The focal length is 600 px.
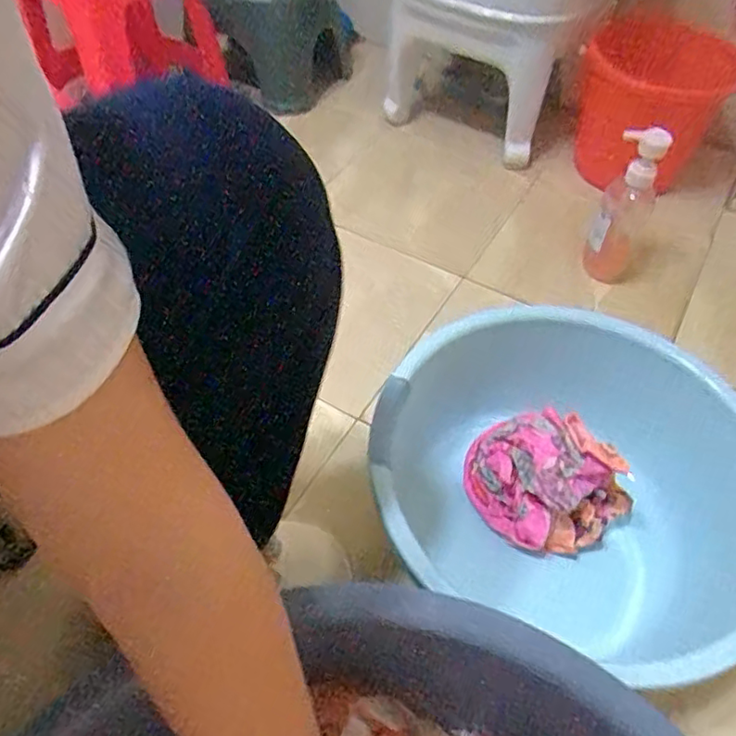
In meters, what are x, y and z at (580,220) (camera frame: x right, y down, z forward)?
(0.327, -0.227, 0.927)

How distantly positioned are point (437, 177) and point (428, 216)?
0.091 meters

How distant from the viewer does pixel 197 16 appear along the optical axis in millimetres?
986

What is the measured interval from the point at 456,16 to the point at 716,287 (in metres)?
0.564

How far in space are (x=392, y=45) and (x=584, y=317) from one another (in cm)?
72.2

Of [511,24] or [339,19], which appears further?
[339,19]

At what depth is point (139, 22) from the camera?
3.465 feet

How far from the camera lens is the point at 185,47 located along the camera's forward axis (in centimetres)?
102.6

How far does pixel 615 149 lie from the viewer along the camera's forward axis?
40.40 inches

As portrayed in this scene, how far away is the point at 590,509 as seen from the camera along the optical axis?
0.608 metres

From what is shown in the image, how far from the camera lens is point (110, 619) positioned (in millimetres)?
265

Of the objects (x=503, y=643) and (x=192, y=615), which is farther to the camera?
(x=503, y=643)

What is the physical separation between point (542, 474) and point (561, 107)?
734 mm

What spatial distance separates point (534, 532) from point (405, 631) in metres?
0.250

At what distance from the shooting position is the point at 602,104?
0.951 meters

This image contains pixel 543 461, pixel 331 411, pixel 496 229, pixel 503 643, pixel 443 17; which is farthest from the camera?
pixel 496 229

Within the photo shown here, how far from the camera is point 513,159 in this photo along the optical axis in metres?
1.055

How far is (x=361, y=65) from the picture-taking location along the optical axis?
1.203 meters

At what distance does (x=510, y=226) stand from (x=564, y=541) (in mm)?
619

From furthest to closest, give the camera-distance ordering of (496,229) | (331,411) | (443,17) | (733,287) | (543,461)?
(496,229) → (443,17) → (733,287) → (331,411) → (543,461)

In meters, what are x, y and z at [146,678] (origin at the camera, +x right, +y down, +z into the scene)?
(-0.100, 0.140, 0.271)

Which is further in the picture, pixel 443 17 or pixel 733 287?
pixel 443 17

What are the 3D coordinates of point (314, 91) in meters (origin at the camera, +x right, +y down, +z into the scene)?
(-0.114, -0.594, 1.293)
